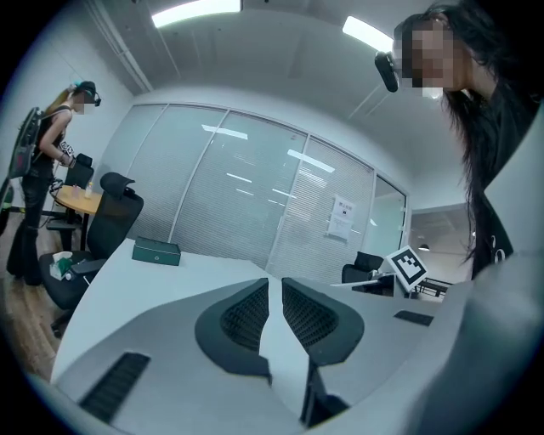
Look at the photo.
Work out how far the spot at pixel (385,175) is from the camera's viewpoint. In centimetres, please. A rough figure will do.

152 cm

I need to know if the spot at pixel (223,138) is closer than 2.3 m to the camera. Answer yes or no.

yes

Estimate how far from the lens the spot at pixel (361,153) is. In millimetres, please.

1495 mm

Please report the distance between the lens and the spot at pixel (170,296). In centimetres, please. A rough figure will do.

34 cm

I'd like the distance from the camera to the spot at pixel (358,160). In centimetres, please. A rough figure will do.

146 cm

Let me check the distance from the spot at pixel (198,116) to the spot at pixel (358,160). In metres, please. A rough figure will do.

2.16 m

